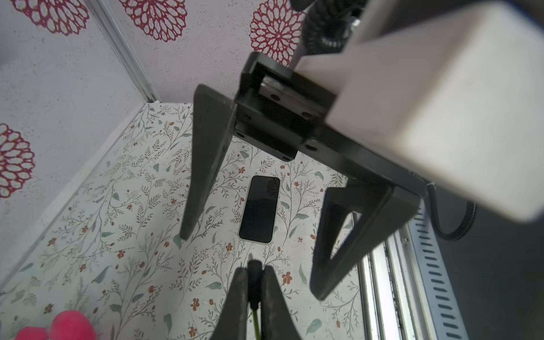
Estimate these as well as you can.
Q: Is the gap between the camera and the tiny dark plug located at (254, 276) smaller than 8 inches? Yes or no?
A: Yes.
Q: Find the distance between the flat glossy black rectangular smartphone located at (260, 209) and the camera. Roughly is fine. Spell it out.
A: Sixteen inches.
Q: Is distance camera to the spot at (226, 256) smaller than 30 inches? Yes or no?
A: Yes.
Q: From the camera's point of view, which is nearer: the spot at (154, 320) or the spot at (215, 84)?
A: The spot at (154, 320).
